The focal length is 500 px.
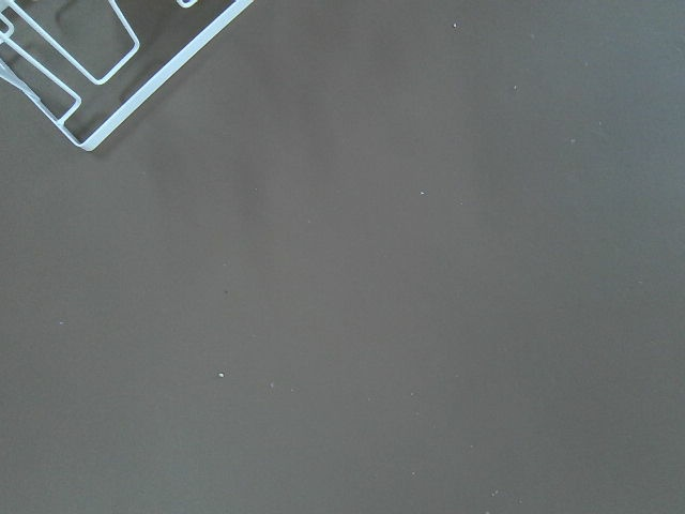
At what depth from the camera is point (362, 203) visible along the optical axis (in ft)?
1.211

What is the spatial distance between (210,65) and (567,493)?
410mm

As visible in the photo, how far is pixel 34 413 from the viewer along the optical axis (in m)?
0.361

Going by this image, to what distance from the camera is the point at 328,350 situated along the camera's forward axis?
36.4cm

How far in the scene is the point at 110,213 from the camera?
36.7 cm

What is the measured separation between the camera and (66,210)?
367 mm

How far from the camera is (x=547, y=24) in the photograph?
378 mm

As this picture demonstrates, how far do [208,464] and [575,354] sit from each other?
0.279 meters

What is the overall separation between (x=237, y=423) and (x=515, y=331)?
21.4 cm

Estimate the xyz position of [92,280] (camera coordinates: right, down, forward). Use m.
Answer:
(-0.184, 0.015, 0.365)

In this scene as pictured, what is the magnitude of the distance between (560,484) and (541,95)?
0.943 feet

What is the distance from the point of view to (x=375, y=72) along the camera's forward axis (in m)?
0.375

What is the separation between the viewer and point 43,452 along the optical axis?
0.359 meters

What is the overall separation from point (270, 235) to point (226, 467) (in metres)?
0.171

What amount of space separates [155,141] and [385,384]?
0.811 ft

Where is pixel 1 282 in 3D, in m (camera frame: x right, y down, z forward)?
(-0.251, 0.016, 0.365)

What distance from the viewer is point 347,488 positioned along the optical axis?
0.359 metres

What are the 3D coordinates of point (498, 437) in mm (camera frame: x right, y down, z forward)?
(113, 129, 362)
